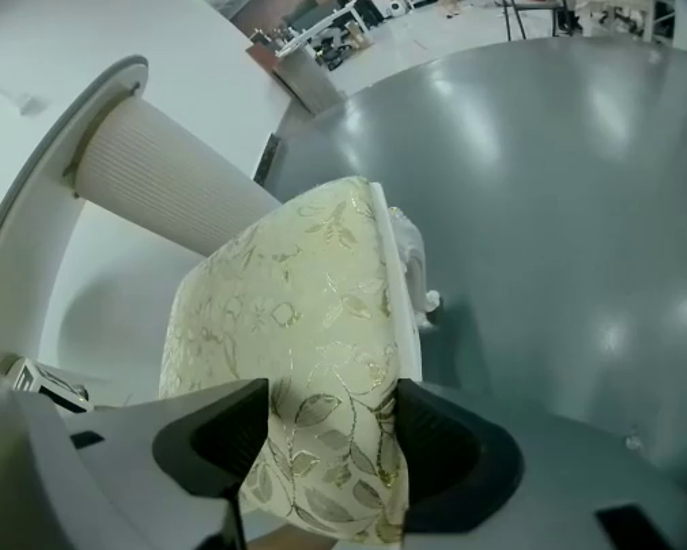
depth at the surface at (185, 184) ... 407 millimeters
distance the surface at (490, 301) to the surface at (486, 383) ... 157 millimeters
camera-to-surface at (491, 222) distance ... 416 millimeters
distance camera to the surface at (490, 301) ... 366 millimeters
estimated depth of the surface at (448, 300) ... 413 millimeters
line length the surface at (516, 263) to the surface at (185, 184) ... 769 millimeters
